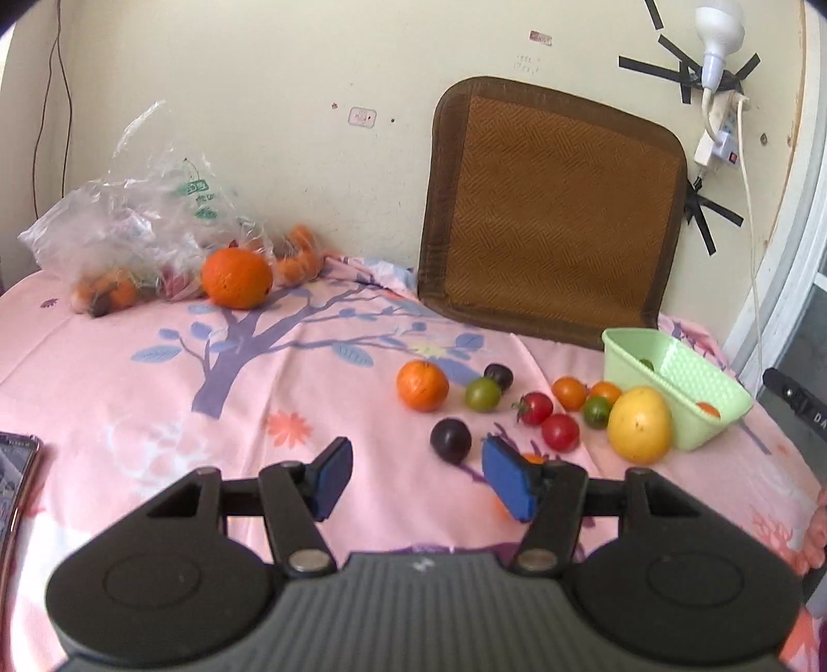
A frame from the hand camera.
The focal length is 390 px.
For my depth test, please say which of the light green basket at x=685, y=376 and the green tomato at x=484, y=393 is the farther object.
The light green basket.
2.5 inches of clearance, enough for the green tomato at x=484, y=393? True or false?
True.
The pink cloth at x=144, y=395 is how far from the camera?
8.9 inches.
